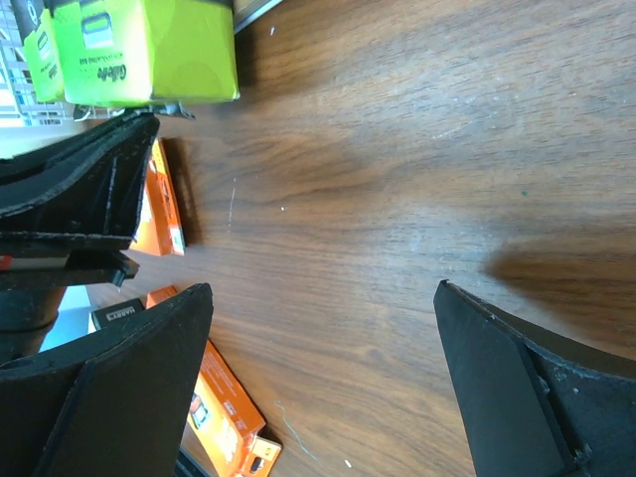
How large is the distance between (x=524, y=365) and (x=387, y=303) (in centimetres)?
11.7

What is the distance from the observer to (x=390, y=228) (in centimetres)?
18.6

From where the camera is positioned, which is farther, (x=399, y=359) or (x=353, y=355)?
(x=353, y=355)

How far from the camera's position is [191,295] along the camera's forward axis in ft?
0.422

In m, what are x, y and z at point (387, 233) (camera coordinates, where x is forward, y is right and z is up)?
(0.188, 0.029, 0.006)

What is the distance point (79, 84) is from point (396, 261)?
0.201m

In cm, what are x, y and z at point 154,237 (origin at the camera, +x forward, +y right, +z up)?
(33.7, -14.8, 0.7)

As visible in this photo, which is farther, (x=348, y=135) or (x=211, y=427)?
(x=211, y=427)

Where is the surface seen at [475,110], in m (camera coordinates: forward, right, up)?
(0.144, 0.056, 0.050)

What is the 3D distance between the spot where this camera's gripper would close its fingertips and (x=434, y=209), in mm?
61

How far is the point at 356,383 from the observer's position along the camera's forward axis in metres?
0.233

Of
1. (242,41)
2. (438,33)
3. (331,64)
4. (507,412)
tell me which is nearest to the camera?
(507,412)

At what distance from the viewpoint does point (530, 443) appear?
8.1 centimetres

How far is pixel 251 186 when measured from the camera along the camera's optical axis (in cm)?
25.7

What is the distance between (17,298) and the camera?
0.200 m

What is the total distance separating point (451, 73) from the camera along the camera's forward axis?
0.147 meters

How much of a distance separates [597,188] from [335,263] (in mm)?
129

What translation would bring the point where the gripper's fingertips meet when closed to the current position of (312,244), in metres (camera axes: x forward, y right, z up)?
(0.080, -0.006, 0.018)

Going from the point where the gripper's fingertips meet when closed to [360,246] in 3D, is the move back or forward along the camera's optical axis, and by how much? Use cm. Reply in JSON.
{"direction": "forward", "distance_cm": 5.3}

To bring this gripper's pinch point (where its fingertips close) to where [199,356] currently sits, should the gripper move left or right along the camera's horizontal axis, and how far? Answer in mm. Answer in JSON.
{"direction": "left", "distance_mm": 43}

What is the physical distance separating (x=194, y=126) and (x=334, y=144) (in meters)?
0.144

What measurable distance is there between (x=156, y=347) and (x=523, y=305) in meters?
0.130

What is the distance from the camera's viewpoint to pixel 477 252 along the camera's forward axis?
15.7 centimetres

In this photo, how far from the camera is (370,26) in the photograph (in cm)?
16.6

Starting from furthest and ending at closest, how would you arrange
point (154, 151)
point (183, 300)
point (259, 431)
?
point (259, 431) → point (154, 151) → point (183, 300)

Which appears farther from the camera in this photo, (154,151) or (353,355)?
(154,151)
